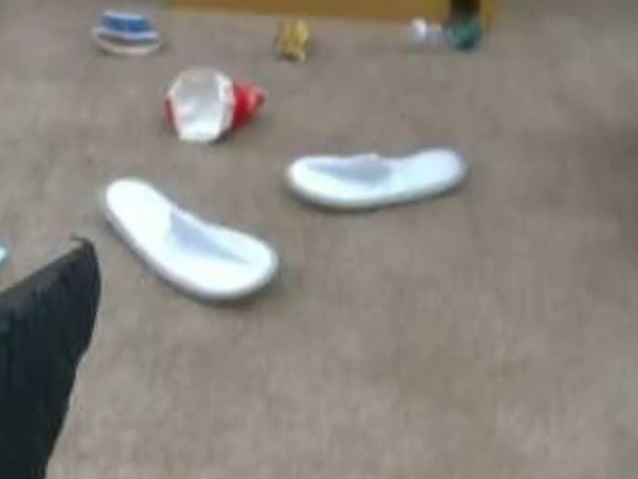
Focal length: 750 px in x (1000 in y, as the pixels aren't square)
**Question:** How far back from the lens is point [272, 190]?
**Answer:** About 103.9 centimeters.

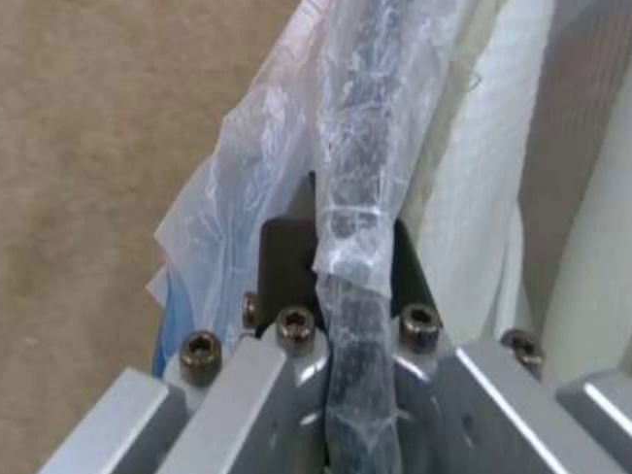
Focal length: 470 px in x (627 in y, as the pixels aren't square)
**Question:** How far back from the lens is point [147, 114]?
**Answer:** About 37.1 centimeters.

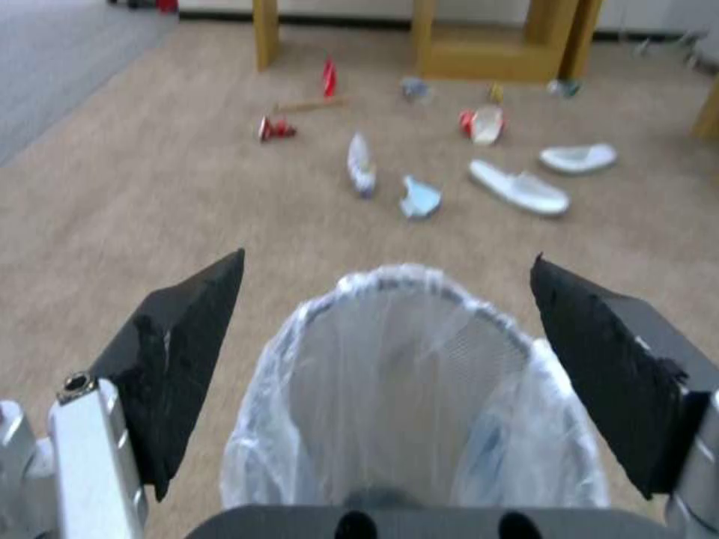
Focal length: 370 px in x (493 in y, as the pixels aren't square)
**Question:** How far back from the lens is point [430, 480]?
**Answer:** About 40.7 centimeters.

